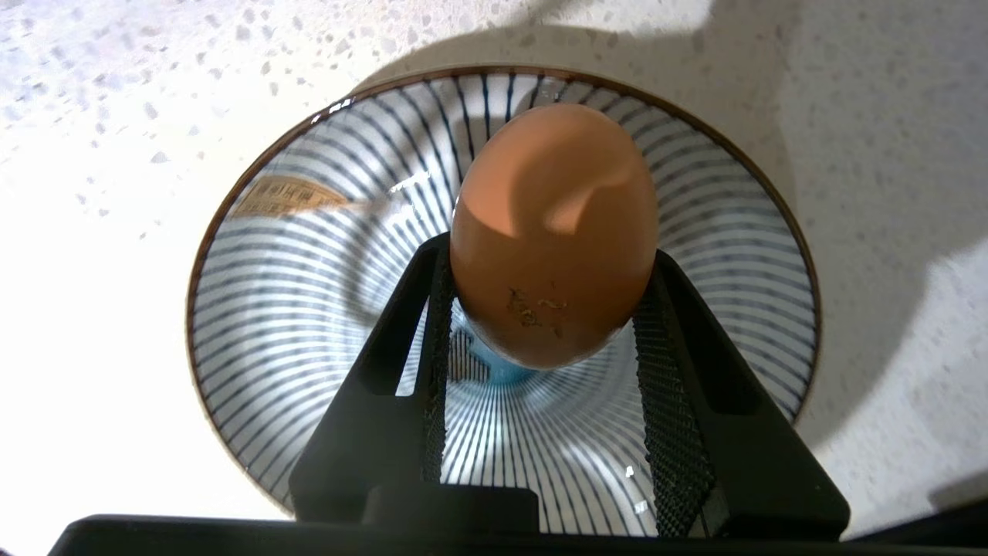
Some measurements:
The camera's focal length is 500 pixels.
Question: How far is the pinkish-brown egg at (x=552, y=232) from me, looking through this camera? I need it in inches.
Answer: 3.7 inches

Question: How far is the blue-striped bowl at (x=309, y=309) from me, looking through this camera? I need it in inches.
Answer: 6.4 inches

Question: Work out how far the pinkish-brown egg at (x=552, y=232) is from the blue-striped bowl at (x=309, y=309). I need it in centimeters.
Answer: 10.2 centimeters

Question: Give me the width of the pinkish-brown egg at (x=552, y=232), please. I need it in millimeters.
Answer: 43 millimeters

